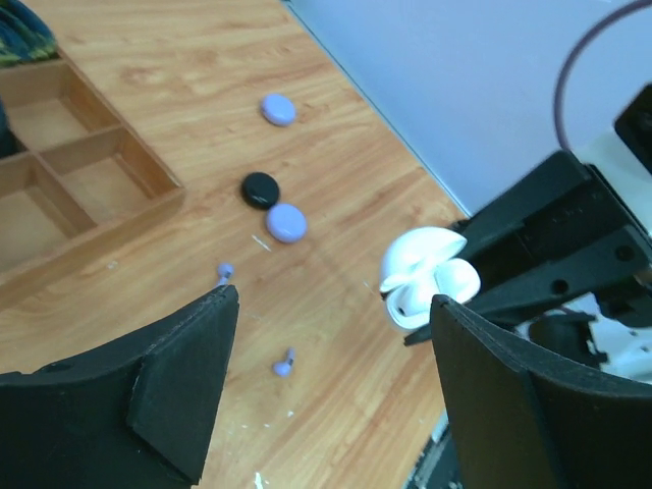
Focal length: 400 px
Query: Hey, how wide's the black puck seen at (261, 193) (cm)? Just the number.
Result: 4.5
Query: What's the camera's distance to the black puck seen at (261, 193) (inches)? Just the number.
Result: 18.4
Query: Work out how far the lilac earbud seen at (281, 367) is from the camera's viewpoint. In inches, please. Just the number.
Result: 15.4
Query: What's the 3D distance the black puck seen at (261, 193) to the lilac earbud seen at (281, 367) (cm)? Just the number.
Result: 20.0
